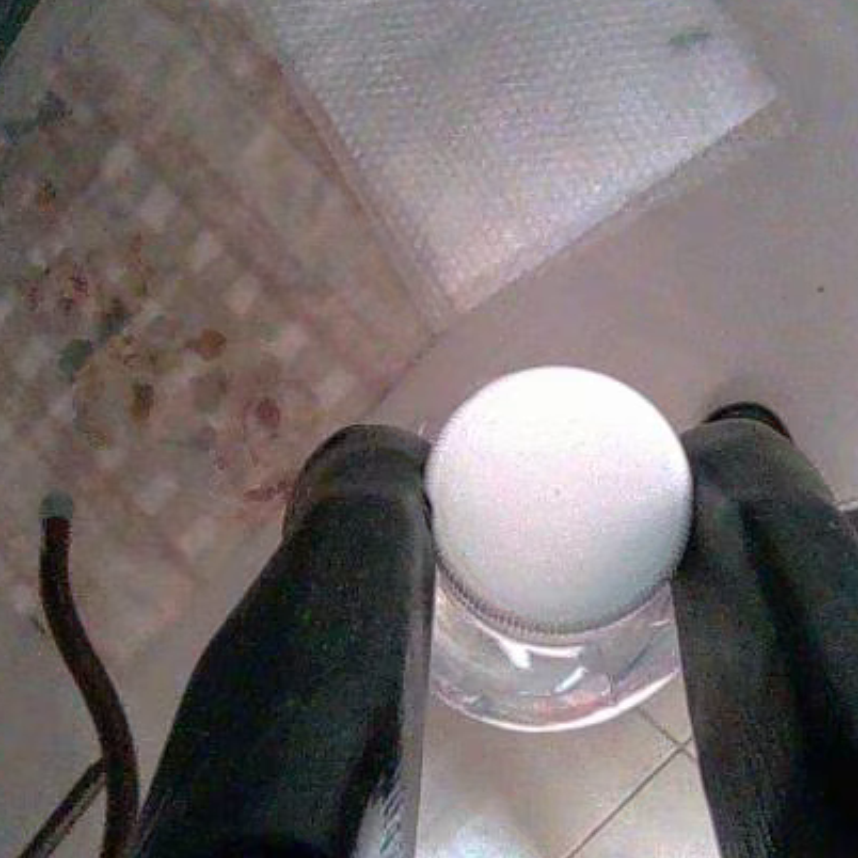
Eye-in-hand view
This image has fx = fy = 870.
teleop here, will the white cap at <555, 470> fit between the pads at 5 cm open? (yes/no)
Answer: Yes
